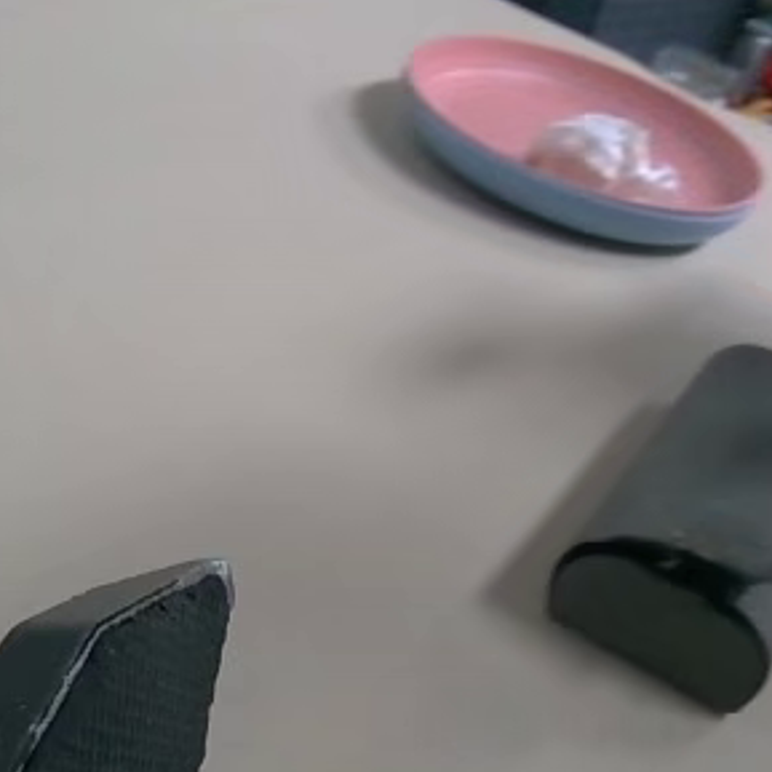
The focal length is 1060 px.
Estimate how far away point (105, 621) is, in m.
0.076
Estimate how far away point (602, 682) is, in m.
0.263
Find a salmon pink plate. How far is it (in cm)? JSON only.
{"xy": [490, 97], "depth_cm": 57.5}
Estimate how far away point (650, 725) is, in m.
0.257
